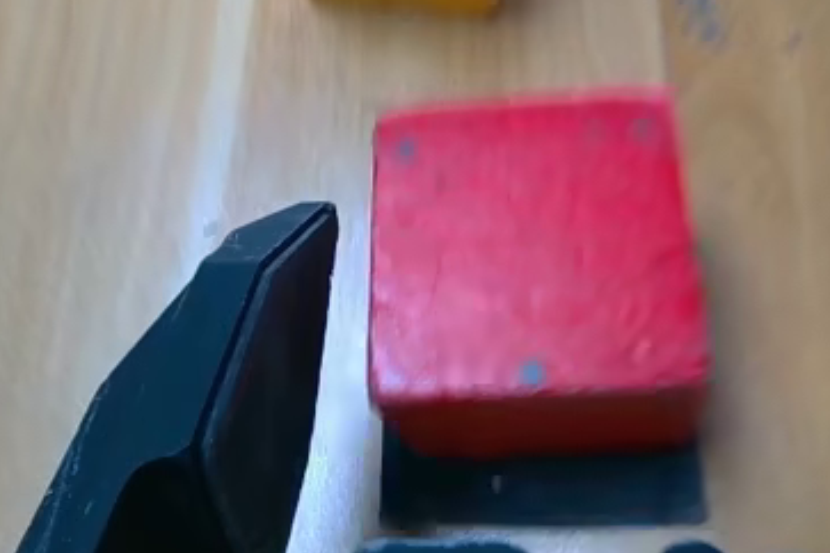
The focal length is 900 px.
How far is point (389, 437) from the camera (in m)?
0.14
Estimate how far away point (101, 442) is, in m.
0.08
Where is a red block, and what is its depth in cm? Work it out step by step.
Position in the image: (538, 316)
Edges: (370, 292), (696, 263)
Span in the image = √((696 - 370)² + (292 - 263)²) = 327 px
True span ≈ 3.9 cm
Depth = focal length · true span / span in the image = 900 · 3.9 / 327 = 10.7 cm
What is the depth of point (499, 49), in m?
0.17
